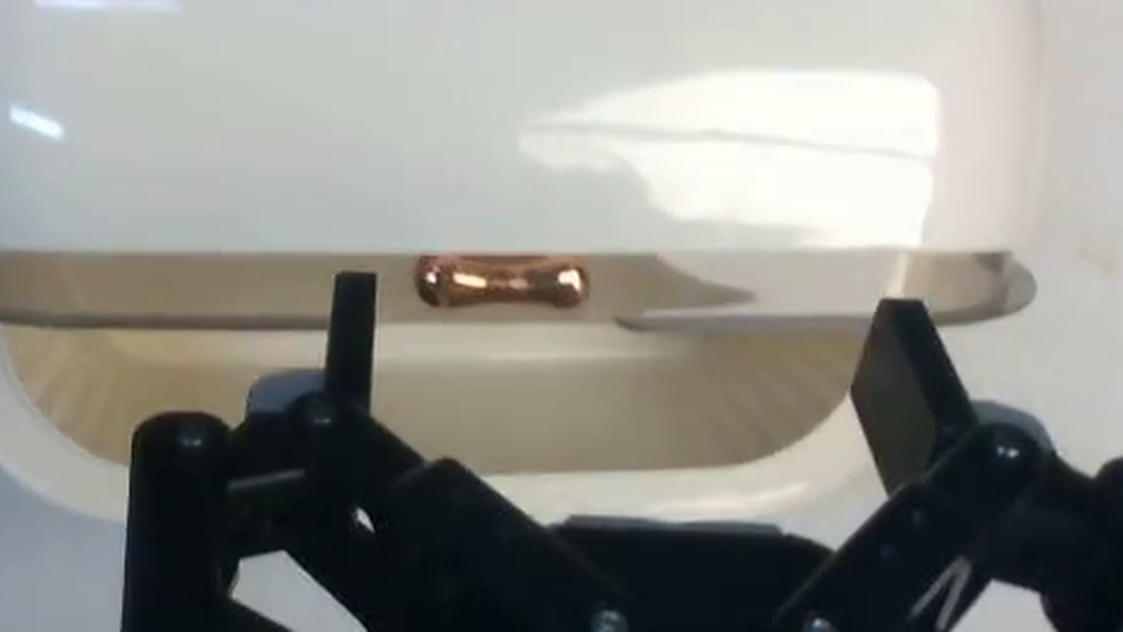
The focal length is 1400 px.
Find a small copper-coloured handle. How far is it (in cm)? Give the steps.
Pixel: (455, 277)
Endpoints: (416, 282), (586, 282)
Size in pixels = 586 - 416 = 170 px
Physical size ≈ 4.3 cm
Depth = focal length · physical size / size in pixels = 1400 · 4.3 / 170 = 35.4 cm
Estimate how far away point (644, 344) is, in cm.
63.3
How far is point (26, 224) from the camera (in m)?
0.34
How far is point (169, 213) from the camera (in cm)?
34.2
